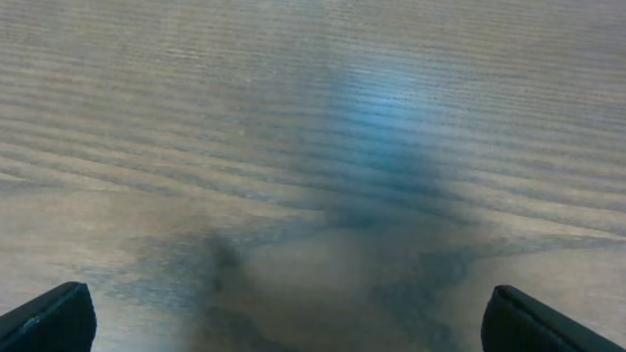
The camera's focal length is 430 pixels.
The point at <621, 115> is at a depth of 22 centimetres.
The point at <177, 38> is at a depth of 22 centimetres.
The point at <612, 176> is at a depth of 20 centimetres.
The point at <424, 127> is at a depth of 21 centimetres.
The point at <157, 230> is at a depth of 18 centimetres.
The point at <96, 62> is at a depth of 21 centimetres.
